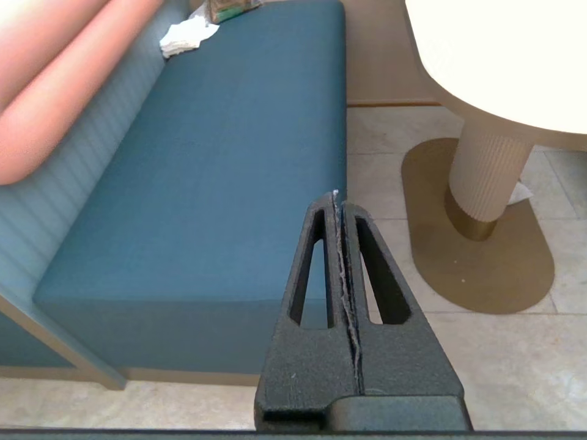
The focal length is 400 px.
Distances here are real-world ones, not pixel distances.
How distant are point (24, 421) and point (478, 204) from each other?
1268 mm

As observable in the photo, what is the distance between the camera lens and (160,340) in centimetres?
70.8

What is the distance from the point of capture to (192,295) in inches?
23.28

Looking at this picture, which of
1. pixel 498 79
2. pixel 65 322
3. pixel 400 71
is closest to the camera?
pixel 498 79

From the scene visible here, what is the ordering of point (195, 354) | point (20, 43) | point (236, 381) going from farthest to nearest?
point (236, 381), point (195, 354), point (20, 43)

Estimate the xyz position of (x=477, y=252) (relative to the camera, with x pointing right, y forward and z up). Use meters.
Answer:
(0.517, 1.117, -0.092)

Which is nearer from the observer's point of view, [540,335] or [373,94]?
[540,335]

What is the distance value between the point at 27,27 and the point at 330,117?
0.538 metres

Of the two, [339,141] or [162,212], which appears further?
[339,141]

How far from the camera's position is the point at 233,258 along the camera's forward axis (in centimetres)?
62.5

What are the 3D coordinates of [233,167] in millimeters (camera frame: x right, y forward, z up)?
(-116, 767, 100)

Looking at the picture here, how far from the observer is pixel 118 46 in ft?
2.465

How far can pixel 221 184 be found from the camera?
0.738 meters

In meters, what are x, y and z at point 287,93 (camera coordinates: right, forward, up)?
(-0.016, 0.923, 0.292)

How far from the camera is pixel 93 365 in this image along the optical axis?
799 mm

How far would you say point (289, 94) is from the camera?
92.2cm

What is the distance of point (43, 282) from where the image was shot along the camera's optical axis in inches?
24.84

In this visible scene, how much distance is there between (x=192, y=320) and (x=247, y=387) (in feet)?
1.342

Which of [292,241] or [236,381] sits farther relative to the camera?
[236,381]

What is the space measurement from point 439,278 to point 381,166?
0.468 meters

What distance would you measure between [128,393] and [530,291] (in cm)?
105.3

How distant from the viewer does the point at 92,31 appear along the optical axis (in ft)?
2.291

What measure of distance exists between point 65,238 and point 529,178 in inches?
52.49
